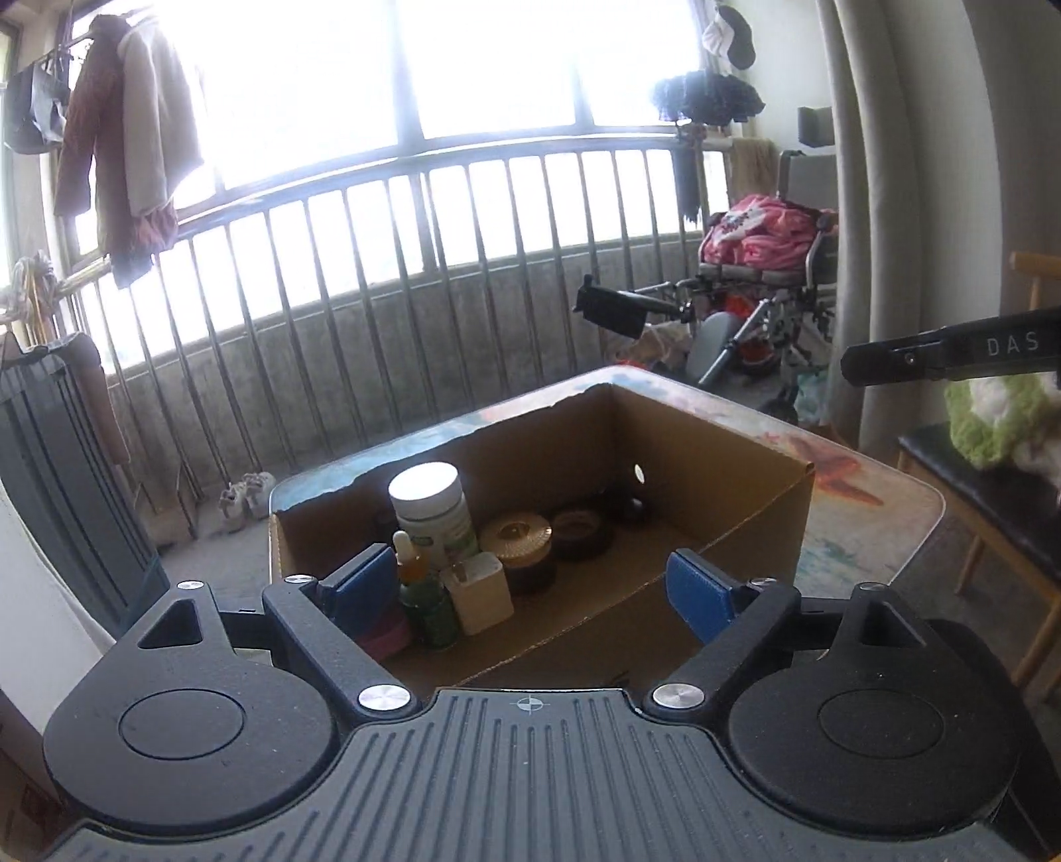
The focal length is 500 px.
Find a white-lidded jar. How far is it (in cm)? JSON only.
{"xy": [429, 501], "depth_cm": 37.2}
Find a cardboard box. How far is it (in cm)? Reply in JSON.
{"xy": [723, 495], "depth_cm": 37.6}
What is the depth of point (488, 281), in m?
1.795
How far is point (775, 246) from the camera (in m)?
1.217
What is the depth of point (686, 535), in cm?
43.8
